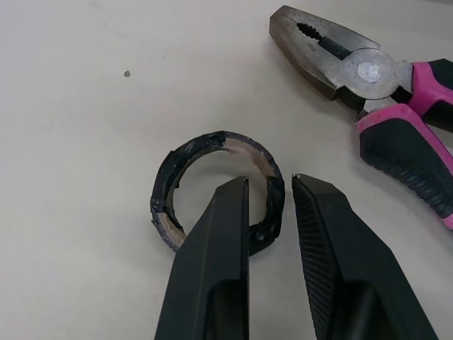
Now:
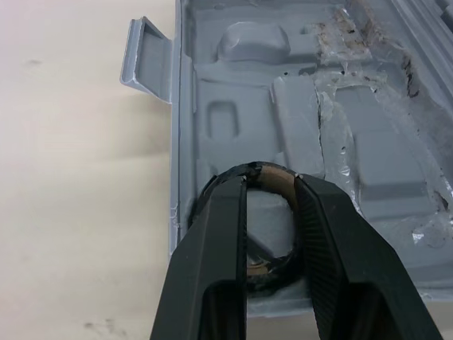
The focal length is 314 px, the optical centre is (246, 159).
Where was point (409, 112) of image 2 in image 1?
out of view
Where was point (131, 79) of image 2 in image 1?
out of view
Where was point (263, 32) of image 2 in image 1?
out of view
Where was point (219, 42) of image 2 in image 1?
out of view
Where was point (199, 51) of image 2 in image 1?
out of view
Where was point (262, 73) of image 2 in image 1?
out of view
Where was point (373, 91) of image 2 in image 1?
out of view
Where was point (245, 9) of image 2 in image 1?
out of view
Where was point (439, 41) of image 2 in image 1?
out of view
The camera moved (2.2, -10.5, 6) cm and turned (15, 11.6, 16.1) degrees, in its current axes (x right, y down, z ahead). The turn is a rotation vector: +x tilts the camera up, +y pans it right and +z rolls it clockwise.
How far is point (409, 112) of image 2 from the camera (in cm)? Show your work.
Same point in image 1: out of view, so can't triangulate
Depth ≈ 14.3 cm
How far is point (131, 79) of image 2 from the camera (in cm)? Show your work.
Same point in image 1: out of view, so can't triangulate
Depth ≈ 11.9 cm
